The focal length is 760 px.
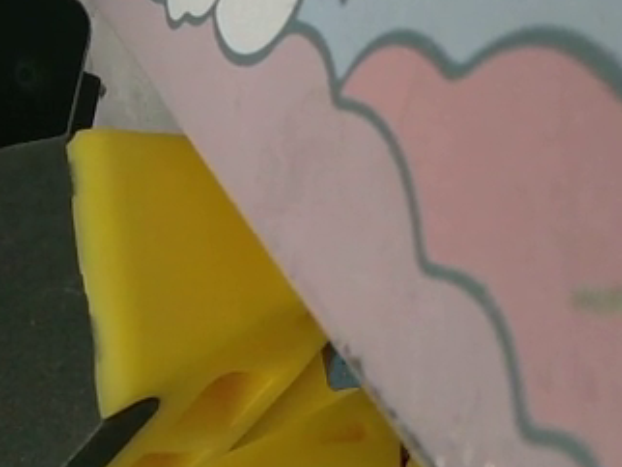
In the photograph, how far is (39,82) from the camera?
0.152 meters

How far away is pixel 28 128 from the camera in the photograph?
0.149 meters

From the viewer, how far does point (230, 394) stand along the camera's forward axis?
0.287 feet

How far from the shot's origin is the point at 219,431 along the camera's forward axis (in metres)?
0.087

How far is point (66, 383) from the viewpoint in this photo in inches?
3.32

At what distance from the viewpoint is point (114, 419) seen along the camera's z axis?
8.1cm

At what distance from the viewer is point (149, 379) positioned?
0.268 feet
